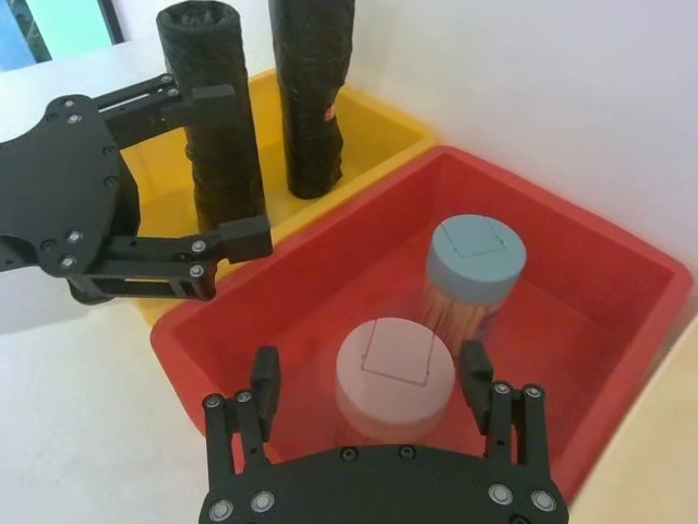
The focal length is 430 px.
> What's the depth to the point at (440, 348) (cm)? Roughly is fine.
18 centimetres
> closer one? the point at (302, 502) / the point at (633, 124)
The point at (302, 502)
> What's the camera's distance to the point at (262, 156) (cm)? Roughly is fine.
39 centimetres
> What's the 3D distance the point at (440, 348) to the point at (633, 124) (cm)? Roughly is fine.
17 centimetres
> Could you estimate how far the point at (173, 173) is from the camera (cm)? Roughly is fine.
36 centimetres
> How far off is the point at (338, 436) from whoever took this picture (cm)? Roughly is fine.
24 centimetres
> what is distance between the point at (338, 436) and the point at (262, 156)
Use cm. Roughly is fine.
26 centimetres
